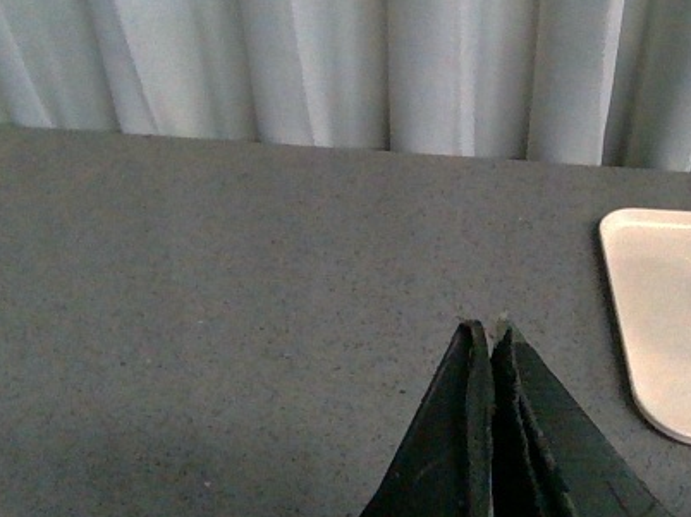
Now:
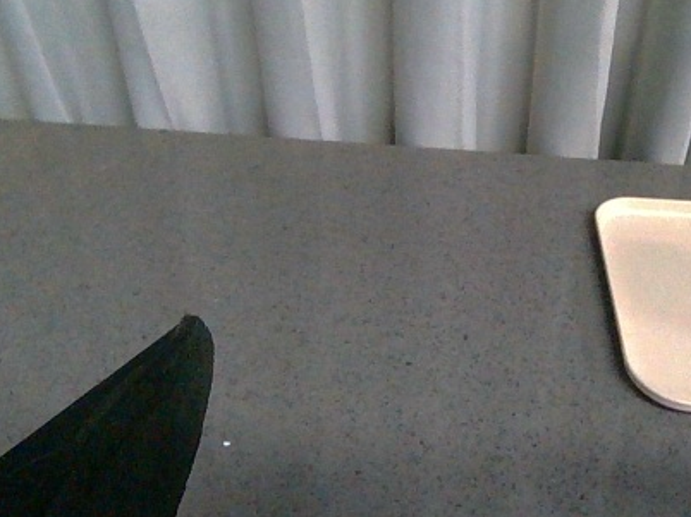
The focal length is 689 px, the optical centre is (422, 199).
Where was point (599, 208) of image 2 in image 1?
[603, 220]
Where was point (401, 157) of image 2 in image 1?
[396, 164]
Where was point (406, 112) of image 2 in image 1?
[401, 116]
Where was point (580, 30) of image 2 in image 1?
[583, 32]
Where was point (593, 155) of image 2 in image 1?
[597, 161]
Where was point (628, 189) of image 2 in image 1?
[632, 199]
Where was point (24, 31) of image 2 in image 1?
[2, 33]
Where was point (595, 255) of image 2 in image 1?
[599, 270]
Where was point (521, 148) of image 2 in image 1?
[521, 153]
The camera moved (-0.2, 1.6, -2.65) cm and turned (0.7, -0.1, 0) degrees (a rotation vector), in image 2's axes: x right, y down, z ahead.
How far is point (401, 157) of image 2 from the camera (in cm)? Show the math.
In image 1: (396, 164)
Lens distortion: small
Corrected for the turn = (396, 164) rotated by (-0.7, 0.1, 0) degrees = (397, 172)
Disparity in y = 172 - 157 = 15 px
Pixels from centre = 172 - 199 = -27 px
Depth = (focal length * move down - pixels from centre * move ahead) / disparity = (689 * 1.6 - (-27) * (-2.65)) / 15 = (1102.4 - 71.55) / 15 = 1030.85 / 15 = 68.7 cm
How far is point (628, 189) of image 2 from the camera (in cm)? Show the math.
In image 1: (632, 199)
Lens distortion: small
Corrected for the turn = (632, 199) rotated by (-0.7, 0.1, 0) degrees = (633, 207)
Disparity in y = 207 - 189 = 18 px
Pixels from centre = 207 - 199 = 8 px
Depth = (focal length * move down - pixels from centre * move ahead) / disparity = (689 * 1.6 - 8 * (-2.65)) / 18 = (1102.4 - (-21.2)) / 18 = 1123.6 / 18 = 62.4 cm
